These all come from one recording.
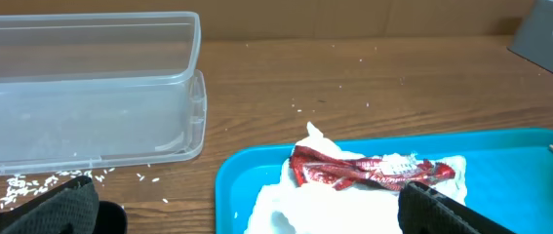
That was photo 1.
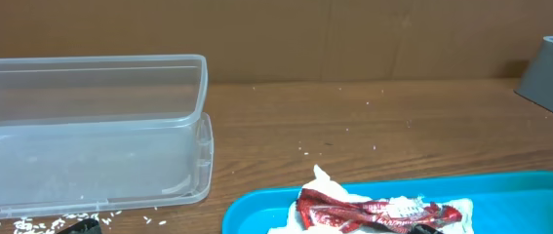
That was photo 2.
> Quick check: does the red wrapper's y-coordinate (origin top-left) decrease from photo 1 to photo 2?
no
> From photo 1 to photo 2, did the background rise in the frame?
no
